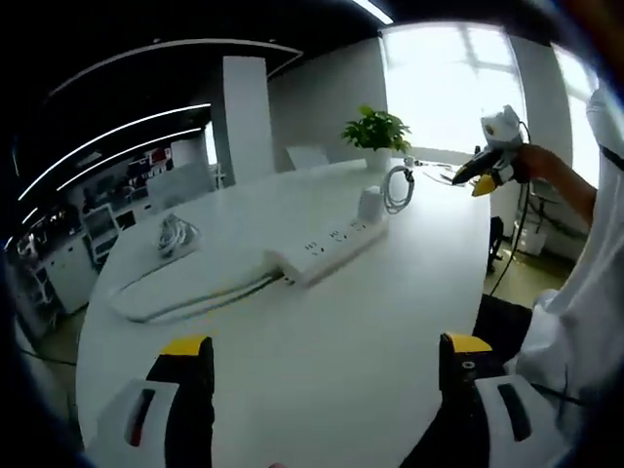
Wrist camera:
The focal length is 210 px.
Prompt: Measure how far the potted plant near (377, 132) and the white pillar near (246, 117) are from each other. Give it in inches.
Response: It's about 93.5 inches.

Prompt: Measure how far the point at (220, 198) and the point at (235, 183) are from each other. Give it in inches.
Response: It's about 84.5 inches.

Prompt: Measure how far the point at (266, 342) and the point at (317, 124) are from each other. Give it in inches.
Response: It's about 131.1 inches.

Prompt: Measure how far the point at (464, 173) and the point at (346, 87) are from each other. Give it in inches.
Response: It's about 111.6 inches.

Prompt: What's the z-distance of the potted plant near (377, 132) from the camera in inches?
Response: Around 35.6 inches.

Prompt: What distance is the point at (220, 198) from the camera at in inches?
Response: About 30.9 inches from the camera.

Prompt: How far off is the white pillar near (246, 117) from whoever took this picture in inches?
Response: Depth: 94.6 inches.

